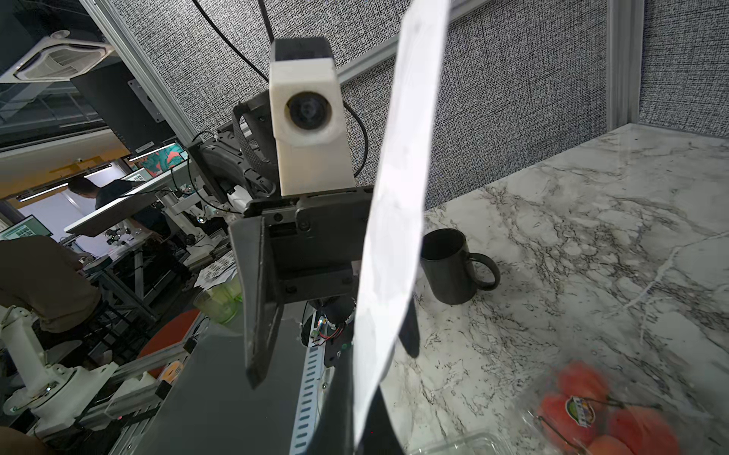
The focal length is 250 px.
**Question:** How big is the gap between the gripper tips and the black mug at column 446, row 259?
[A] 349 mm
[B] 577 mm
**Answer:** [A]

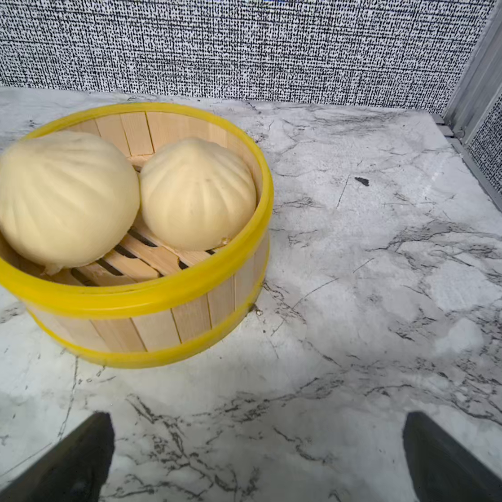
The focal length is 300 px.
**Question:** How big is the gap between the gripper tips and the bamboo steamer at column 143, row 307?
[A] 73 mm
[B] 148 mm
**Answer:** [A]

